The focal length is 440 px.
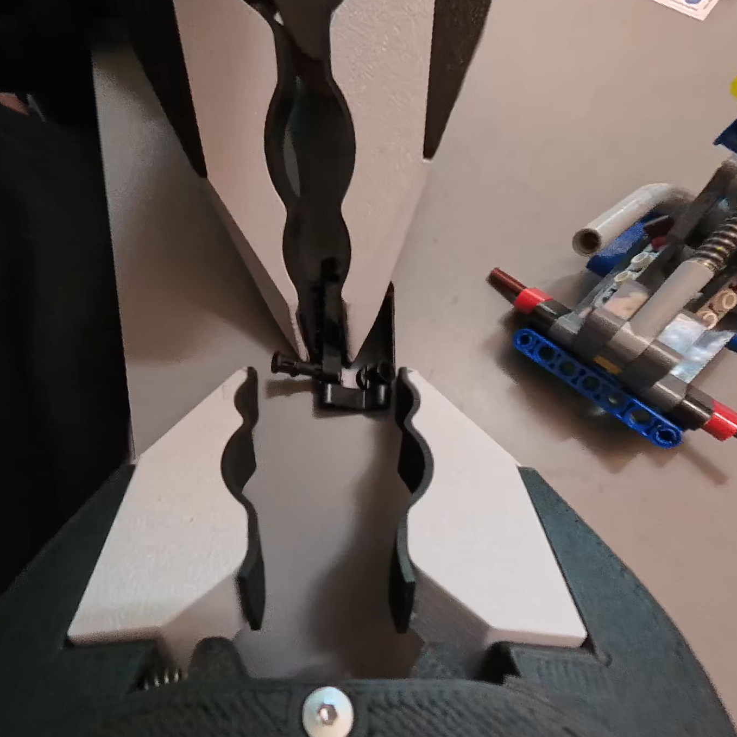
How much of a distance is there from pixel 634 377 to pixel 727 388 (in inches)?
2.16

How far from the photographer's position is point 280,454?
0.480ft

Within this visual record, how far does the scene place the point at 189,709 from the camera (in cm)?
4.4

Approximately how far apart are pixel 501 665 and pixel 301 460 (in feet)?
0.32

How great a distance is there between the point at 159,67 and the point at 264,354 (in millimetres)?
86

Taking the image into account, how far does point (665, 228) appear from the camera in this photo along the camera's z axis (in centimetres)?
15.4

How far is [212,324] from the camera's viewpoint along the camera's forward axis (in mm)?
163

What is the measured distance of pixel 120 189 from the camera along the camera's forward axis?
18.3cm

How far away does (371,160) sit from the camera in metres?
0.12

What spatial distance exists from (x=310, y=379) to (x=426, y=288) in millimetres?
56

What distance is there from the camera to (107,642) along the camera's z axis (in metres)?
0.05

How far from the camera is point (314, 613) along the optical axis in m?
0.13

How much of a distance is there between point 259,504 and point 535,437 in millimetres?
96

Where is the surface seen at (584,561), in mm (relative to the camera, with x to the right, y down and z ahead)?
(35, 32, 73)

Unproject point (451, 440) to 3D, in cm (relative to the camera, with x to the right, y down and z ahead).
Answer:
(1.8, 1.7, 10.0)

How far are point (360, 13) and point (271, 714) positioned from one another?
0.14 m

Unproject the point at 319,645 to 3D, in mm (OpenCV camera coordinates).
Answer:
(-15, 85, 125)

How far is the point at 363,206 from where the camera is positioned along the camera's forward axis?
128 mm
